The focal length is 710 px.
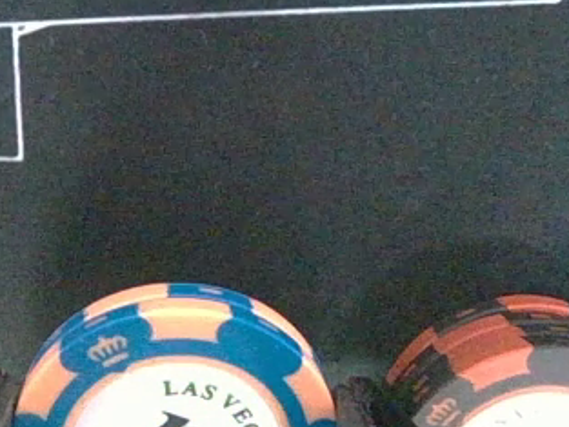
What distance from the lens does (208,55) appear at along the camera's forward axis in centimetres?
9.1

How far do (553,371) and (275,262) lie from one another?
3.9 centimetres

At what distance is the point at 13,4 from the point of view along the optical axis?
8.4cm

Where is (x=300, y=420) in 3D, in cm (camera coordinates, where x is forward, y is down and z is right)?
(8.9, 2.5, 0.2)

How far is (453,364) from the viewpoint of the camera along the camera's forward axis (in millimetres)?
101

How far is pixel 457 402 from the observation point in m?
0.100

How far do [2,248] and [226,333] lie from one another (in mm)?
35

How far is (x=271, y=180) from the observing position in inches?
3.88

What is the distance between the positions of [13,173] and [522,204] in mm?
71

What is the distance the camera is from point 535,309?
0.108m

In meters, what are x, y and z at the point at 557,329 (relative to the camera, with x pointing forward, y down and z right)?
(0.104, 0.015, 0.036)

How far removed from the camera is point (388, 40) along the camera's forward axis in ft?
0.310

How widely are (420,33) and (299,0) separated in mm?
17

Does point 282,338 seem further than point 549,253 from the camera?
No

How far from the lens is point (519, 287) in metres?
0.111

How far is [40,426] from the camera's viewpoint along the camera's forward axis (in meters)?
0.084

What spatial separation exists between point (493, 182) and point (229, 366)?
46 mm

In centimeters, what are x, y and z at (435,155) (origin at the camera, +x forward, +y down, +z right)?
(10.1, -0.8, 2.0)

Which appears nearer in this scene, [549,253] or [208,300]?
[208,300]
